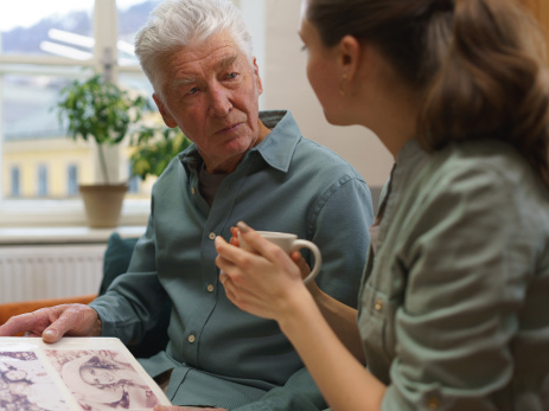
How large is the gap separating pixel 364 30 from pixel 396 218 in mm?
225

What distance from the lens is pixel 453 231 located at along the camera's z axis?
28.5 inches

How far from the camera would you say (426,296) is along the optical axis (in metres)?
0.74

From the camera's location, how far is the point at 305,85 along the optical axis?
9.09 ft

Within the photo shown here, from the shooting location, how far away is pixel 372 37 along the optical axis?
0.84 meters

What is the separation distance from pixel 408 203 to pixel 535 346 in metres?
0.21

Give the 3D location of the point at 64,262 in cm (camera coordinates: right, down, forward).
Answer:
(-80, 22, 270)

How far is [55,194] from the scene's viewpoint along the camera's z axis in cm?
312

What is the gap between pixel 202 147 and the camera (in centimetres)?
146

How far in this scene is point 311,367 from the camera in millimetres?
828

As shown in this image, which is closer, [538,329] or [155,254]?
[538,329]

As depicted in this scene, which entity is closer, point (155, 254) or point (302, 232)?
point (302, 232)

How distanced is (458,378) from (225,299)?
71 centimetres

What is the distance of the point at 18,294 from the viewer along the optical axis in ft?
8.78

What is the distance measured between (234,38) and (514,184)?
0.82m

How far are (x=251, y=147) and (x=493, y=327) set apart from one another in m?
0.84

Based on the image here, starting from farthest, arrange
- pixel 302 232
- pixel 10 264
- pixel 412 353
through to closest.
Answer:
1. pixel 10 264
2. pixel 302 232
3. pixel 412 353

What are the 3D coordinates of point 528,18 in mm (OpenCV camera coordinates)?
(290, -214, 820)

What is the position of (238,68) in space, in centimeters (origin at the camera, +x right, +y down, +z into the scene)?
(-7, -28, 143)

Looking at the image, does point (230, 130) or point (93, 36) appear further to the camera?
point (93, 36)

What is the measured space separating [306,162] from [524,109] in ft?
2.16

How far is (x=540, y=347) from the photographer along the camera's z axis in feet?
2.52

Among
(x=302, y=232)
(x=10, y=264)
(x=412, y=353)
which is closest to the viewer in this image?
(x=412, y=353)
